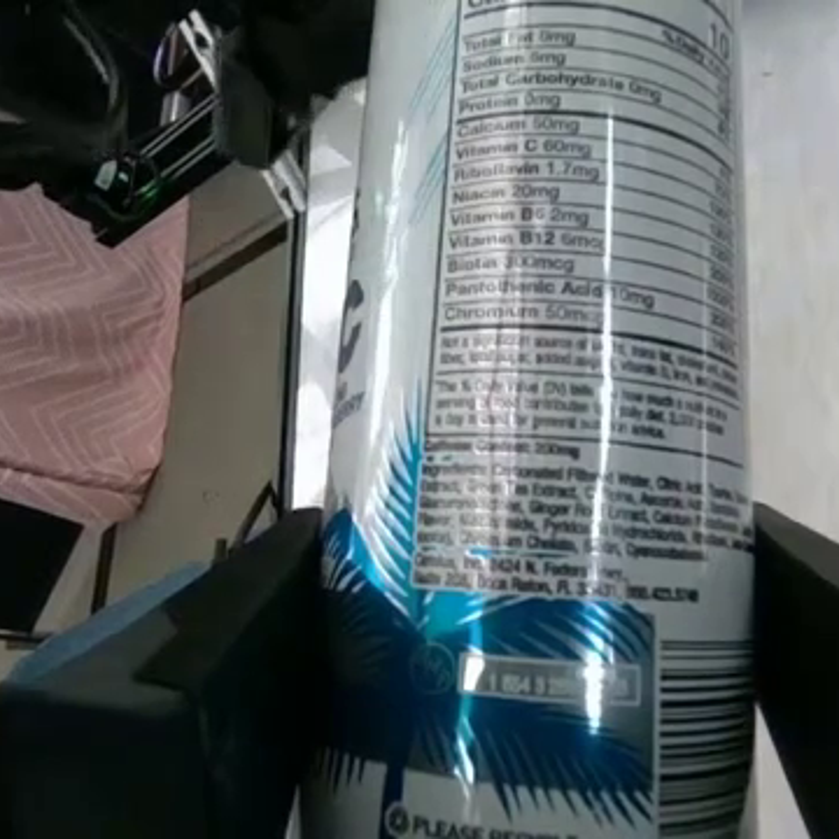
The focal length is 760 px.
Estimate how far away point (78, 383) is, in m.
2.05
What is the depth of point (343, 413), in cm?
9.3
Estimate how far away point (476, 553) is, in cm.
7.7
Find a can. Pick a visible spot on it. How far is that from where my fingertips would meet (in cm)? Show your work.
Where the fingertips would meet: pixel (527, 548), depth ≈ 10.9 cm
Can: pixel (539, 532), depth ≈ 7.7 cm
Ahead = object depth - fingertip depth = 7.7 - 10.9 = -3.2 cm
Right of the fingertips ≈ -0.2 cm
Down from the fingertips ≈ -0.7 cm
Straight-line distance = √(ahead² + right² + down²) = √((-3.2)² + (-0.2)² + (-0.7)²) = 3.3 cm
